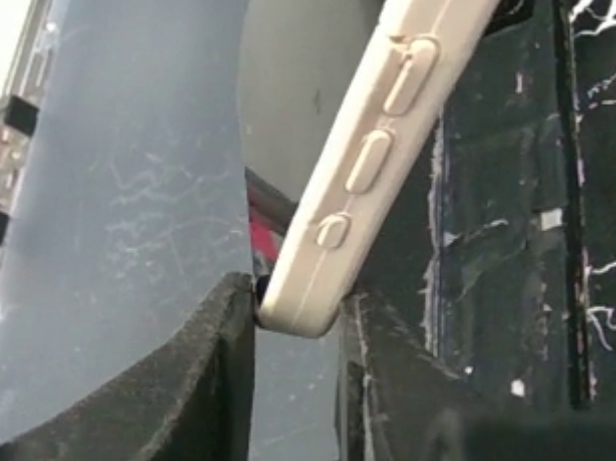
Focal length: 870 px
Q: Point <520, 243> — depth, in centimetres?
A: 38.2 cm
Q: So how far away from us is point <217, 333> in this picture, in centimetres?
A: 11.1 cm
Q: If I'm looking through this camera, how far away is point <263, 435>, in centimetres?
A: 43.9 cm
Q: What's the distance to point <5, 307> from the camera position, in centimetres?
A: 68.7 cm
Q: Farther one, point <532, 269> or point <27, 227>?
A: point <27, 227>
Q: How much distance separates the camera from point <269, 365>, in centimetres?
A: 45.6 cm
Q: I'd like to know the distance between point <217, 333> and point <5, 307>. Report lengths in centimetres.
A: 61.9 cm
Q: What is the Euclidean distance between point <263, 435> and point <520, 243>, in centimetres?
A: 16.1 cm
